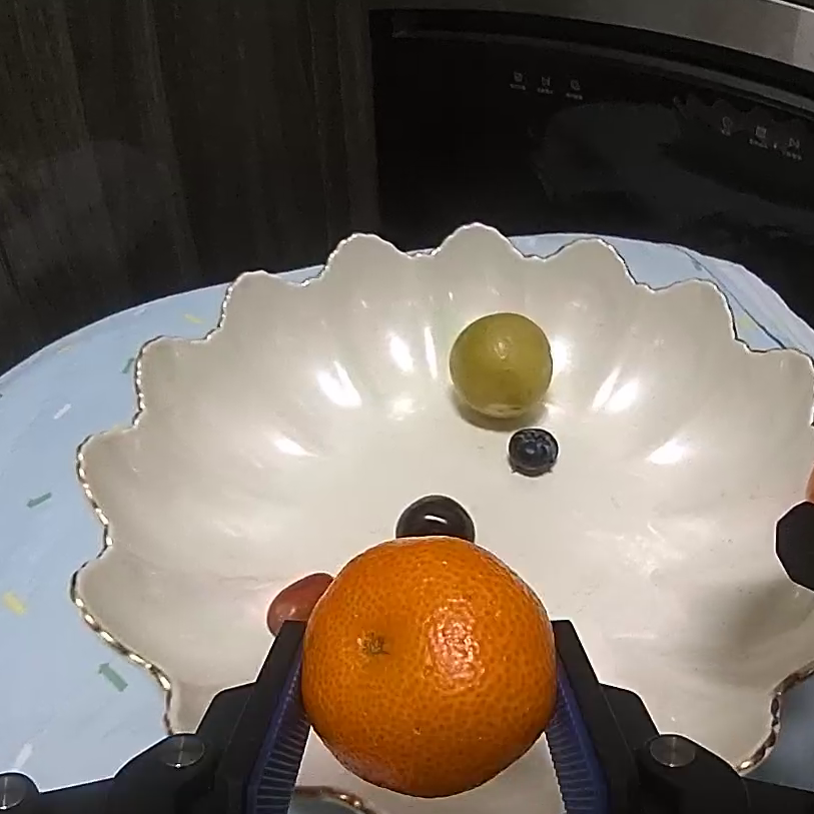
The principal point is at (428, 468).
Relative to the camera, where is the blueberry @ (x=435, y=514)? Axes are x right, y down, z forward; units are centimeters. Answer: (0.5, 1.2, 22.4)
